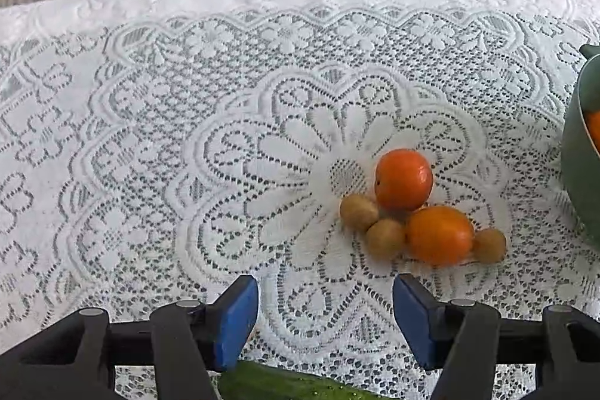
Side to side, the width of the orange at pixel (403, 174) is about 0.04 meters.
The cloth at pixel (125, 153) lies at a distance from the orange at pixel (403, 174) of about 0.22 meters.
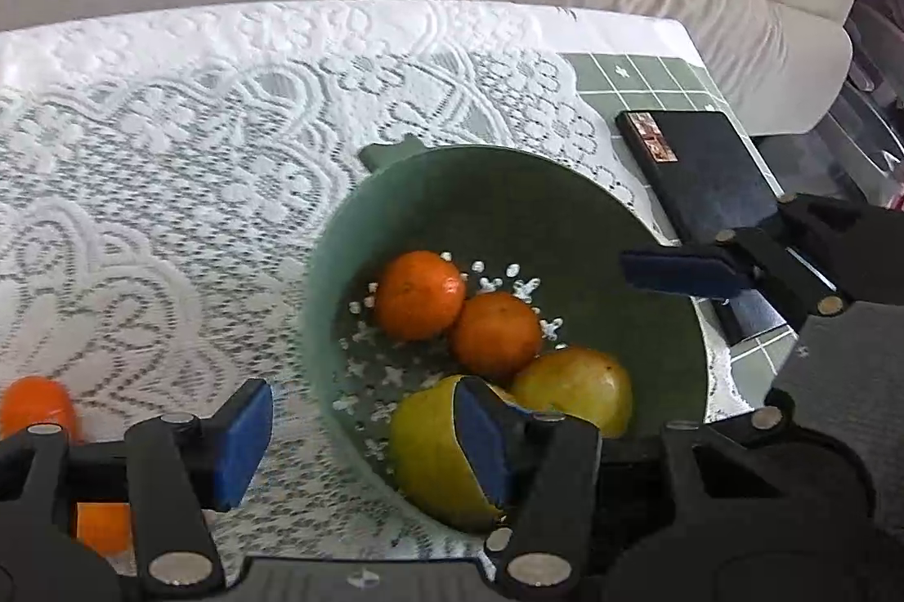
The green bowl at pixel (502, 207) lies at a distance from the orange at pixel (420, 288) of about 0.07 meters.
